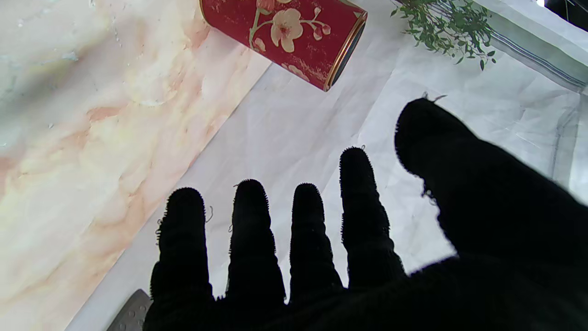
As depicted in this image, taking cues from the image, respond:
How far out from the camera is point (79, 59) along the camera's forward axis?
0.196m

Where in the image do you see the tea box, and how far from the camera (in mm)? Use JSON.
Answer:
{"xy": [294, 36], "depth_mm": 263}

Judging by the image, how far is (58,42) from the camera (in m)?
0.177

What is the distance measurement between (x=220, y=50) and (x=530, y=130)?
69.5cm

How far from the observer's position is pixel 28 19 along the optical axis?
6.13 inches

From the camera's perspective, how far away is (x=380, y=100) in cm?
58.6

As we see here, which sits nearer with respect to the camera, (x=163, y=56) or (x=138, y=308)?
(x=163, y=56)

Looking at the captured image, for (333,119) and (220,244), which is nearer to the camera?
(220,244)

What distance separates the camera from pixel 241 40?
29.5 cm

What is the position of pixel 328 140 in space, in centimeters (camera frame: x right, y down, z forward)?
(6.4, -4.6, 53.8)

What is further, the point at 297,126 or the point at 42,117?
the point at 297,126

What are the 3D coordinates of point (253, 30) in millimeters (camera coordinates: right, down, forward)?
(-50, -145, 274)

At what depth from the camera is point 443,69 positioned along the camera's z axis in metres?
0.633

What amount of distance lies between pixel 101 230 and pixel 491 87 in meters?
0.838

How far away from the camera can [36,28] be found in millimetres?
162

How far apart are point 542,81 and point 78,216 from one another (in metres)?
0.985

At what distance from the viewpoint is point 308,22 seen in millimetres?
255

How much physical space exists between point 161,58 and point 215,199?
0.888ft
